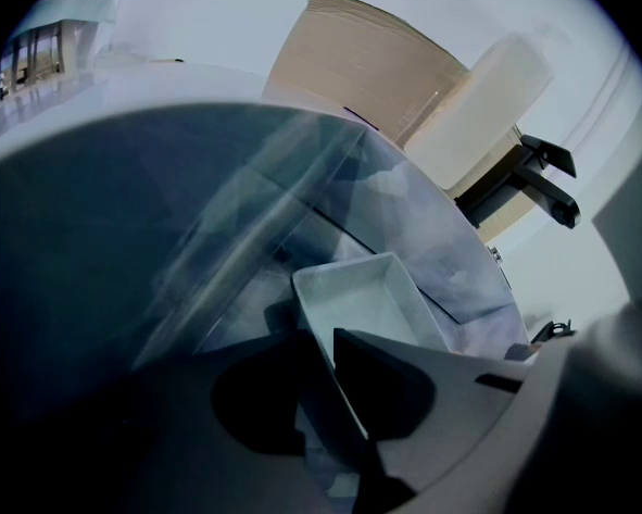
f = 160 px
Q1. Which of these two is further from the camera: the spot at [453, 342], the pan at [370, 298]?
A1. spot at [453, 342]

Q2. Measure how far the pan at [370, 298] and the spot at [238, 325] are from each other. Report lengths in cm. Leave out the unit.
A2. 14.8

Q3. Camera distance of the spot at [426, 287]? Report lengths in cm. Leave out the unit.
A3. 26.1

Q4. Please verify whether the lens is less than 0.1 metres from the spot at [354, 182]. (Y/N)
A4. N

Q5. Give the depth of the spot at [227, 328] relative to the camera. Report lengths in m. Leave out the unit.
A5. 0.108

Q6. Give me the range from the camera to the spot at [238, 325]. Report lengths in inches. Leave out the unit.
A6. 4.5

